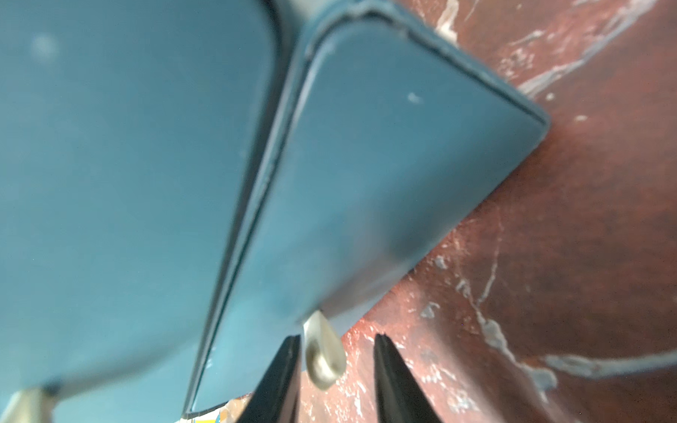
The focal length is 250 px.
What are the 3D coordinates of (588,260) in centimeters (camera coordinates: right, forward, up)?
(6.4, 6.6, -1.2)

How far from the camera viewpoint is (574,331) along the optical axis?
68 mm

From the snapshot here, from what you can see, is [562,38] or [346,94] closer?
[346,94]

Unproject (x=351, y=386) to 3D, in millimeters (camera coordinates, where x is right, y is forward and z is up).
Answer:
(7, 145, -92)

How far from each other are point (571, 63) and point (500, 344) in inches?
3.14

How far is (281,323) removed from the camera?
0.290 ft

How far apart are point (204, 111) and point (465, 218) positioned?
9.0 cm

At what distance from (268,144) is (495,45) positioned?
0.297 ft

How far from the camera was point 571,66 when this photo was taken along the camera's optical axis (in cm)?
6.8

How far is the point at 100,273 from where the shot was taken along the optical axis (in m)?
0.040

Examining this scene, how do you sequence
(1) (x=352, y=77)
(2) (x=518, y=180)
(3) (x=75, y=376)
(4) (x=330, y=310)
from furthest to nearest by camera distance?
1. (4) (x=330, y=310)
2. (2) (x=518, y=180)
3. (3) (x=75, y=376)
4. (1) (x=352, y=77)

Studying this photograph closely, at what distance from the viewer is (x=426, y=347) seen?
105 millimetres

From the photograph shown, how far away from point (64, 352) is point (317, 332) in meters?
0.066

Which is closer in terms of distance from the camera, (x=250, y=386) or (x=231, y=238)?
(x=231, y=238)

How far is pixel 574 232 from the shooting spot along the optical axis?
6.8cm

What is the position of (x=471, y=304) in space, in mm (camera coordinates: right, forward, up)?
(47, 90, -30)

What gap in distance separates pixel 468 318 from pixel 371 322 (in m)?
0.054

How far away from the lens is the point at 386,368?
7.6cm

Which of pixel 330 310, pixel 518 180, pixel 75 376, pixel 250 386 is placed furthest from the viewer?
pixel 250 386

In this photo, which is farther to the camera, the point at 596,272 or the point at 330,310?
the point at 330,310

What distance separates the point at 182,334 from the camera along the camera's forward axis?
0.211 feet

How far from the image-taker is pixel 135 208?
35 mm
